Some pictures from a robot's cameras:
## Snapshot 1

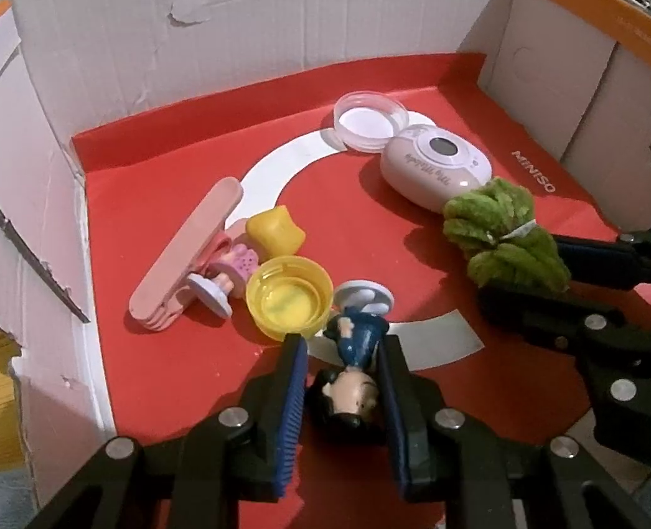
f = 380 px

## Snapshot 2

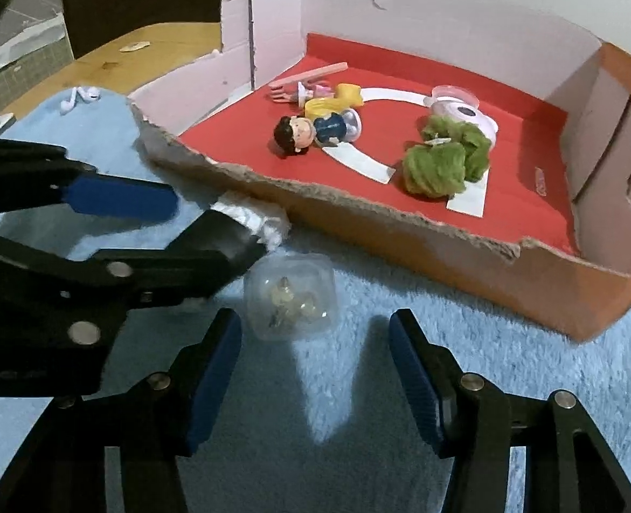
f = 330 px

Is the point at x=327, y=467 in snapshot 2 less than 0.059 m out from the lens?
no
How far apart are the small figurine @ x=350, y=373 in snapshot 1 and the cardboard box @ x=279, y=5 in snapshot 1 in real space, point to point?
0.163 m
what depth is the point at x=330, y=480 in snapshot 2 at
0.095 m
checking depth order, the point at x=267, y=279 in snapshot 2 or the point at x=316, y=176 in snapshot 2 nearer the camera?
the point at x=267, y=279 in snapshot 2
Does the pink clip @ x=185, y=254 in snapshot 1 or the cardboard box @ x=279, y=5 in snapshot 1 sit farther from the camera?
the cardboard box
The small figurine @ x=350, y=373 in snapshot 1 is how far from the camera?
0.109 m
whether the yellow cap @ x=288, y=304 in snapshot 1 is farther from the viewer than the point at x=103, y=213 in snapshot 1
no
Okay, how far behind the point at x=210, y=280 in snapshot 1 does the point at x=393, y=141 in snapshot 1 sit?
0.039 m
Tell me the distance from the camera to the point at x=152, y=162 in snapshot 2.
0.193 m
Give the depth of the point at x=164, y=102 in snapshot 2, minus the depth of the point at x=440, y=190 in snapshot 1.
0.026 m
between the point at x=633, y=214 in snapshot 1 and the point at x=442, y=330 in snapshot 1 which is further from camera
the point at x=633, y=214 in snapshot 1
